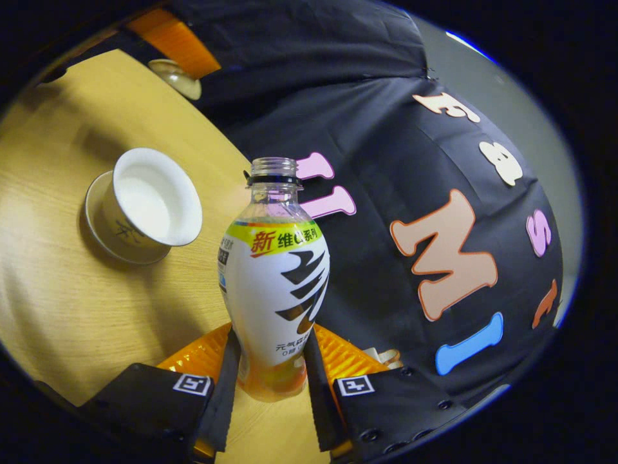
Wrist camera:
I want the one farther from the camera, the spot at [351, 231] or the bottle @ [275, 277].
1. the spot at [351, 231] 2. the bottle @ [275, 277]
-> 1
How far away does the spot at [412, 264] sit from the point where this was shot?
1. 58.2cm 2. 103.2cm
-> 1
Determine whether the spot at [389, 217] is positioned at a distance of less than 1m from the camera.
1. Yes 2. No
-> 1
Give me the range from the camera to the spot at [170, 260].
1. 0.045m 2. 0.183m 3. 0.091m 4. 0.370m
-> 2
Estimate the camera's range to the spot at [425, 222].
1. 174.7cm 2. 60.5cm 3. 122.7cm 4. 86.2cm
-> 2
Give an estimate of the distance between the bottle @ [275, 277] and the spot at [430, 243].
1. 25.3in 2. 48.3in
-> 1
